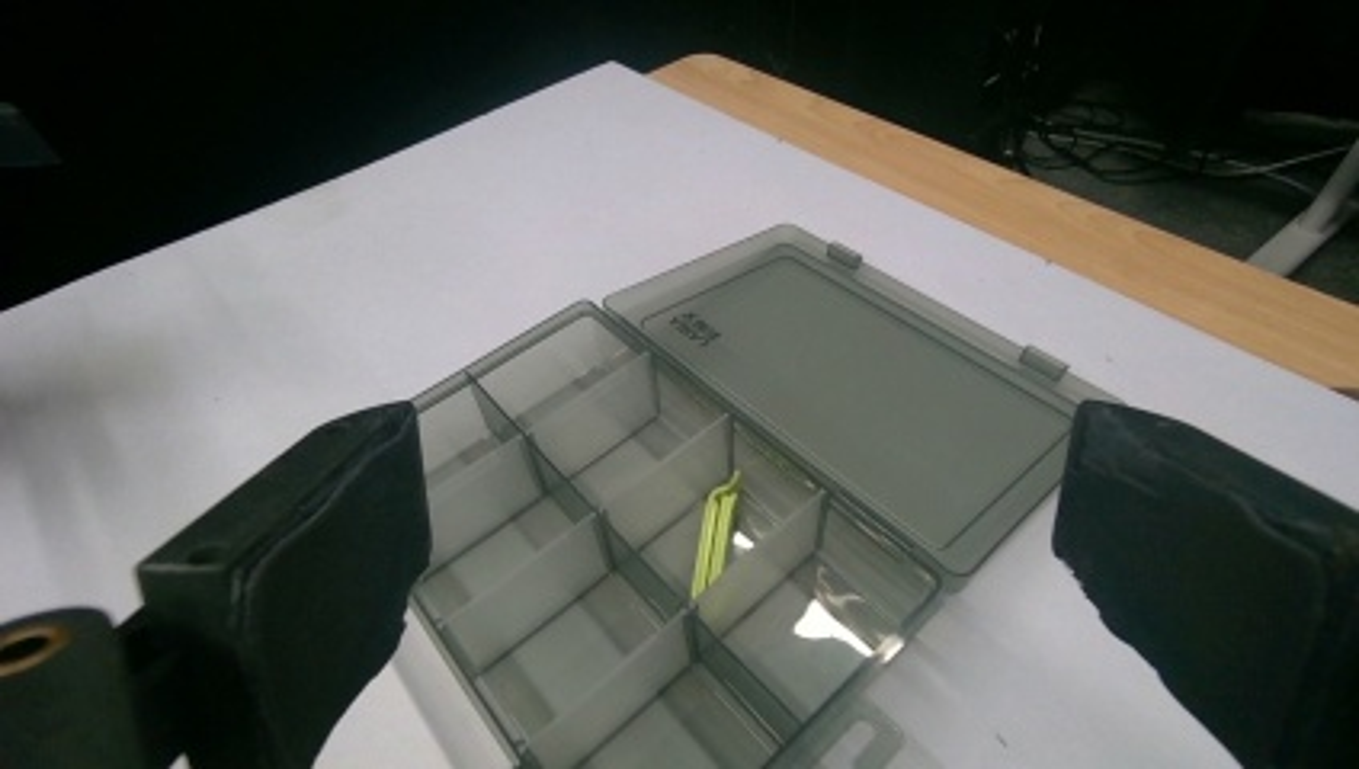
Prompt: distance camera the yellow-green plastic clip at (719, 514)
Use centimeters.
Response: 27.7 cm

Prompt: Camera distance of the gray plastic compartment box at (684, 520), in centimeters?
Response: 28.3 cm

